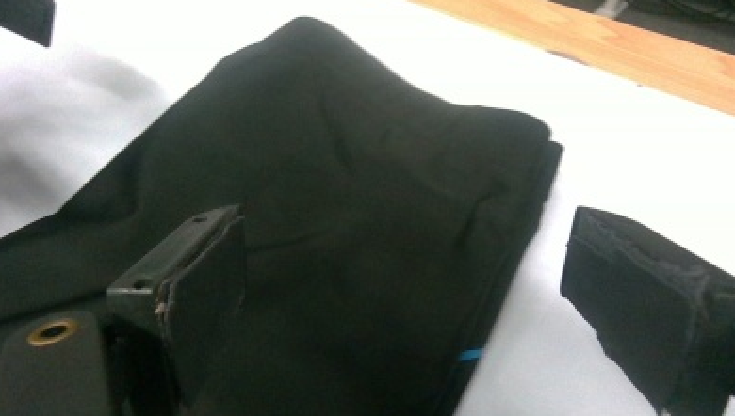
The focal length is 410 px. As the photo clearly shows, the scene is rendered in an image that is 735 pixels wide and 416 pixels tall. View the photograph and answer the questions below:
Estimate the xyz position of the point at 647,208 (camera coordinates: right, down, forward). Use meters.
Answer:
(0.122, 0.000, 0.179)

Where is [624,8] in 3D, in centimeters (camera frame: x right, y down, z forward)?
(86.6, -67.3, 137.6)

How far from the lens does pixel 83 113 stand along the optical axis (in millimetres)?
225

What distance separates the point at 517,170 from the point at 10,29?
0.761ft

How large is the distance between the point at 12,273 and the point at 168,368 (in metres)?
0.145

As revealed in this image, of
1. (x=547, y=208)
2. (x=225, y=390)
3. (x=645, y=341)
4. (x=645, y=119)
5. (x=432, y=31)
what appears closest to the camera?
(x=645, y=341)

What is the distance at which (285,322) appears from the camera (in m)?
0.145

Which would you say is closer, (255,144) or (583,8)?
(255,144)

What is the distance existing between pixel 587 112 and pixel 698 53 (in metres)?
0.135

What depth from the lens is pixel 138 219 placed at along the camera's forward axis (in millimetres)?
173

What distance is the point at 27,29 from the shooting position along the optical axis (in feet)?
0.592

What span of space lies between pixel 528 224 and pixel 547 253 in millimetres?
13

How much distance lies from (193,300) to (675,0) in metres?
1.830

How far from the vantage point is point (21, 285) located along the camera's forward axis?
0.155 m

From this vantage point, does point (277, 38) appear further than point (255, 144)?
Yes

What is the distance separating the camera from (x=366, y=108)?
0.663ft

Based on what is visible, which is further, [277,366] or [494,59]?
[494,59]

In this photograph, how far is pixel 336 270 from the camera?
0.157m

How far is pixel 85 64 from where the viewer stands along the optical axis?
254 millimetres

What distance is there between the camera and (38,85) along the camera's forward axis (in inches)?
9.52

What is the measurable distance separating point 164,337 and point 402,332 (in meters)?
0.095

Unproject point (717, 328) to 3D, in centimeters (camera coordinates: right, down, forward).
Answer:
(5.2, 1.8, 6.1)

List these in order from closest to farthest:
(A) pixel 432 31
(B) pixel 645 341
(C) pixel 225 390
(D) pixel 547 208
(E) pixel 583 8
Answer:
(B) pixel 645 341, (C) pixel 225 390, (D) pixel 547 208, (A) pixel 432 31, (E) pixel 583 8
